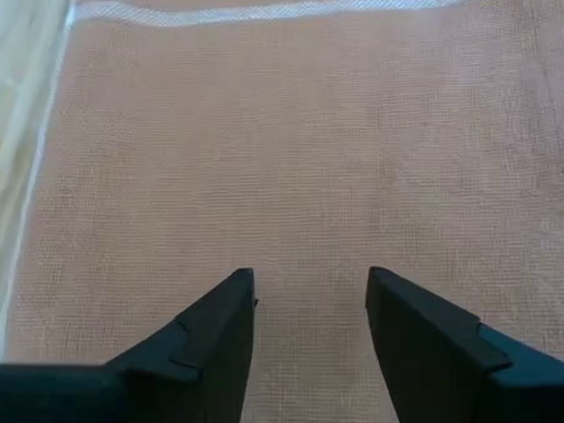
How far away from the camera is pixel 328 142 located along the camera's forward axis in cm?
13.9

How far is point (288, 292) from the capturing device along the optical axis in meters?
0.125

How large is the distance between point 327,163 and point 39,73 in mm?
118

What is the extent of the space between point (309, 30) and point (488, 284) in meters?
0.107

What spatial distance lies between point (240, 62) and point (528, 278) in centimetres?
11.9

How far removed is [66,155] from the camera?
14.4 centimetres

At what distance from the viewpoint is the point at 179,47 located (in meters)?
0.155

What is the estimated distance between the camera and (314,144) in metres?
0.140

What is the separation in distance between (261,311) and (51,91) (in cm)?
11.6

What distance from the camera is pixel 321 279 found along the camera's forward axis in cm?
12.6

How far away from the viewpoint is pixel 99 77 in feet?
0.503

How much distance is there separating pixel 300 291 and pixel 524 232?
7.0 centimetres

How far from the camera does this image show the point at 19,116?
150 mm

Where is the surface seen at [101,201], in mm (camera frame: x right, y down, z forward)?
(-62, -3, 138)

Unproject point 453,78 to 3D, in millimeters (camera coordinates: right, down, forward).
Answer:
(59, -46, 144)

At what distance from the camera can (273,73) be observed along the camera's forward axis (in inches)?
5.87

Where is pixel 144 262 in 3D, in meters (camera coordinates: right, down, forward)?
(-0.045, 0.016, 0.130)

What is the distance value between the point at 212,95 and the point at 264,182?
0.130 feet
